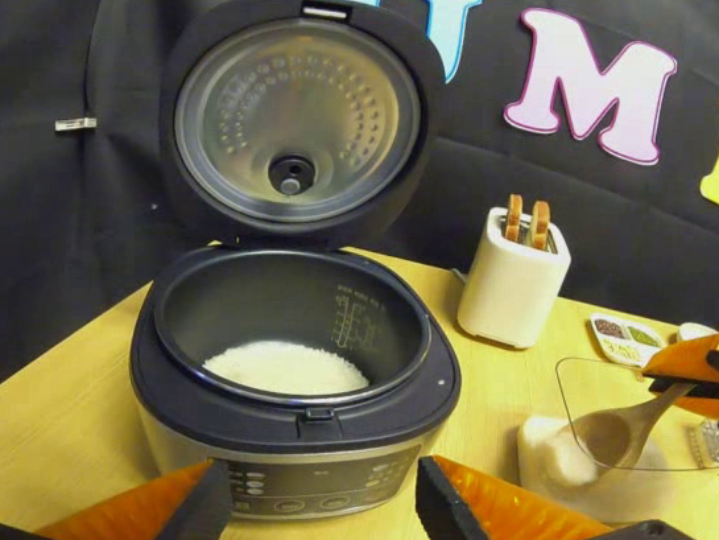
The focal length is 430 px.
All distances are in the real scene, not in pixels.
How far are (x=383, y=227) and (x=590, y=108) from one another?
588 mm

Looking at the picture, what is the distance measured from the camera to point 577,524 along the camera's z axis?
0.086m

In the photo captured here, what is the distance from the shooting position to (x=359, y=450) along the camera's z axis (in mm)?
207

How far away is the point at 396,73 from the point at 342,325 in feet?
0.873

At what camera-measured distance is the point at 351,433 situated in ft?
0.689

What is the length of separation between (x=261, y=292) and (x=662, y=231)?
815mm

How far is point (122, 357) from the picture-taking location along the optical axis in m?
0.417

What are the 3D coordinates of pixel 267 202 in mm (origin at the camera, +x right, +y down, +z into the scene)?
(-83, -69, 370)

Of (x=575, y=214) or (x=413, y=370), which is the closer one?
(x=413, y=370)

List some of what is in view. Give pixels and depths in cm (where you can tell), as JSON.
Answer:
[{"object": "wooden spoon", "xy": [615, 432]}, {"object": "glass bowl", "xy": [575, 386]}, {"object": "rice cooker", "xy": [294, 413], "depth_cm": 21.7}]

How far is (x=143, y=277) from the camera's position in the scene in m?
0.923

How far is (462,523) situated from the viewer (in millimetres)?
95

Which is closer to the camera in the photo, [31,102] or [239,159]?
[239,159]

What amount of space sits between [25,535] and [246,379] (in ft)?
0.989

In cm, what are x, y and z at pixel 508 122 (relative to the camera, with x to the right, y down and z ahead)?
(28.4, -31.4, 71.5)

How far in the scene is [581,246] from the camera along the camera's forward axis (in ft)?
2.516

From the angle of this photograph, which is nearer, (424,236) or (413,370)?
(413,370)

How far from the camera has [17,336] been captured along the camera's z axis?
692mm
